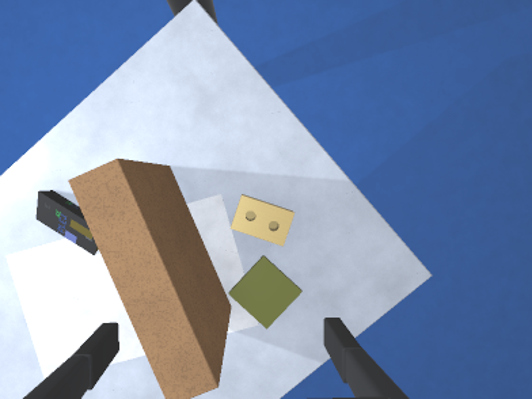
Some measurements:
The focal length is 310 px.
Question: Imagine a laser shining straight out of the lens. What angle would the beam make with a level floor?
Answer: Around 85°

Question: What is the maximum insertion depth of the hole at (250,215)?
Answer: Around 0.8 inches

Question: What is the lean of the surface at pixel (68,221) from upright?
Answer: Around 58°

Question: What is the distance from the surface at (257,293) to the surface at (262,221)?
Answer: Around 4.3 inches

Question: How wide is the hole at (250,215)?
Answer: Around 0.6 inches

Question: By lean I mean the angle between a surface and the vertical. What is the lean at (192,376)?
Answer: Around 90°

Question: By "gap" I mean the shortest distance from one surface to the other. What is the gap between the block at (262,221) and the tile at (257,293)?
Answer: Around 1.0 inches

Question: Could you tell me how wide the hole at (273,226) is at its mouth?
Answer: Around 0.6 inches

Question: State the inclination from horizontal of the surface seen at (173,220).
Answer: Around 90°

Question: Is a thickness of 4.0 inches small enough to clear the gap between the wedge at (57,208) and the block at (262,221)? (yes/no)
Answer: Yes

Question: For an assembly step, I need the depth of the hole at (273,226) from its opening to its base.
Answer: Around 0.8 inches

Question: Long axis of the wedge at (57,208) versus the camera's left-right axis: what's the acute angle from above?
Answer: Around 32°

